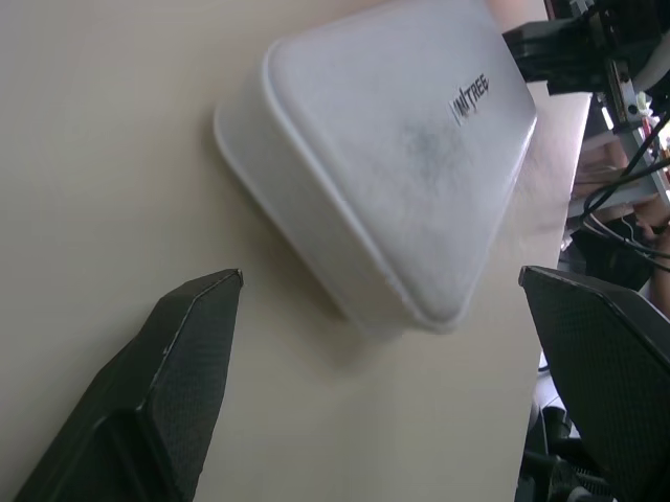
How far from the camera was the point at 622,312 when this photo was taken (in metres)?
0.068

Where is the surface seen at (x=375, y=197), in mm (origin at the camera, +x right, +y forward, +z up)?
(9, 97, 13)

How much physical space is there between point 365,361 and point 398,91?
0.263 feet

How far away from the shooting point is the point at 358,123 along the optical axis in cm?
10.0

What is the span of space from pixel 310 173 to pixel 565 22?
9.39 inches

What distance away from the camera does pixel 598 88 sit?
0.247 meters

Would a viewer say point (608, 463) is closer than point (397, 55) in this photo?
Yes

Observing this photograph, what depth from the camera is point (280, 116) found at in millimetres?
90

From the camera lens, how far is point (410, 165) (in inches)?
4.28

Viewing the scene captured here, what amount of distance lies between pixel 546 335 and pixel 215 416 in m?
0.071

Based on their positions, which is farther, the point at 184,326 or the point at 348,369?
the point at 348,369

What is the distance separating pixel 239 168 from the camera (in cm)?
10.2

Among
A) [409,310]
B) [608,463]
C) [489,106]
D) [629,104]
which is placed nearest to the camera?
[608,463]

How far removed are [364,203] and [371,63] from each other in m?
0.041

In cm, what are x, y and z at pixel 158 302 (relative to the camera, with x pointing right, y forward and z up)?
(-3.2, 7.4, -0.9)

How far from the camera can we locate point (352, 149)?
9.6 cm

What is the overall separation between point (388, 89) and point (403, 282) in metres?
0.052

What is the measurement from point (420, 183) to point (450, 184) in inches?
0.59

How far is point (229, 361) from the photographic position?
0.097 m

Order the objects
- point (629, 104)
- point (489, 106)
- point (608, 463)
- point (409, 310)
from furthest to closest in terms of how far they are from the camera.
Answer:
point (629, 104) > point (489, 106) > point (409, 310) > point (608, 463)

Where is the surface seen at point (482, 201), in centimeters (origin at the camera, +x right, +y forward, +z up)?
(4.6, 13.0, 1.6)

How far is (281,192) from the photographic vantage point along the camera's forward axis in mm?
101

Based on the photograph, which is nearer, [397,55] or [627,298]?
[627,298]
